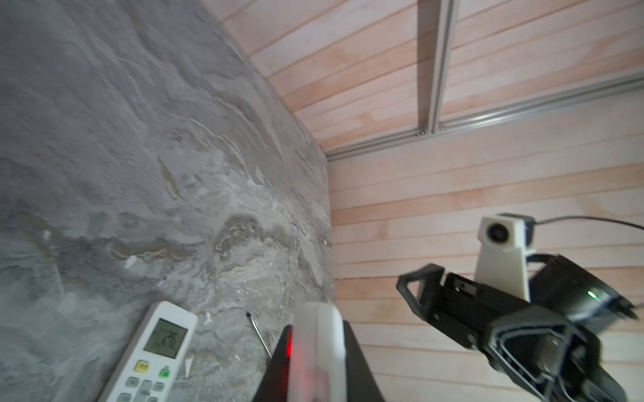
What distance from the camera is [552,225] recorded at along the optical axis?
63.0 centimetres

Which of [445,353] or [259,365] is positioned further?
[445,353]

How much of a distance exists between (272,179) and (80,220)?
31.5cm

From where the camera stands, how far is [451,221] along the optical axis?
72.7 cm

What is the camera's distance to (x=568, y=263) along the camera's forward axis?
247mm

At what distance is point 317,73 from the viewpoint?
551 mm

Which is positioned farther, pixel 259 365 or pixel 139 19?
pixel 259 365

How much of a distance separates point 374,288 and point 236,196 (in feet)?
1.954

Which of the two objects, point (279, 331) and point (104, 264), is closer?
point (104, 264)

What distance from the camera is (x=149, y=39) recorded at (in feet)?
0.883

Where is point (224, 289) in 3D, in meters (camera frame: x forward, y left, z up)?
(0.324, 0.129, -0.110)

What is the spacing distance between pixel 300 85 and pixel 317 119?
143mm

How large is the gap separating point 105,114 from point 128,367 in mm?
219

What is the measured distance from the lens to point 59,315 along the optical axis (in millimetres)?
173

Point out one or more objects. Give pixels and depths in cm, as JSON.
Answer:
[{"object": "remote", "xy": [149, 358], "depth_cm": 21.0}]

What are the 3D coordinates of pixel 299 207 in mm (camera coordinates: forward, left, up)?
(583, 40, 0)

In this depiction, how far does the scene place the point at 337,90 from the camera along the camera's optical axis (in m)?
0.606

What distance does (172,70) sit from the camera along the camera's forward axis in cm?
29.2
